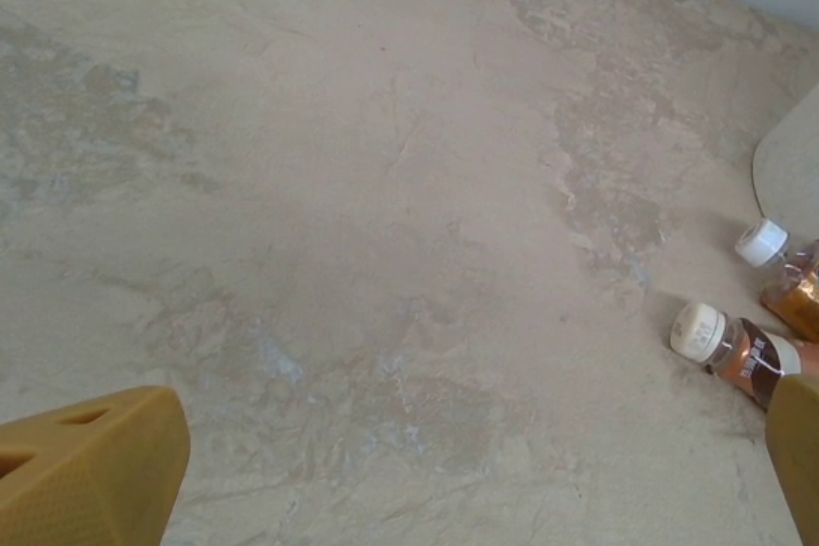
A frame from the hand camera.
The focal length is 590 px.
Question: For a two-finger grasp, how wide is the white cap located at [764, 242]? Measure in mm. A rough figure will do.
Answer: 30 millimetres

Question: What depth does the camera see the white cap located at [764, 242] at? Measure in mm. A rough figure will do.
Answer: 378 millimetres

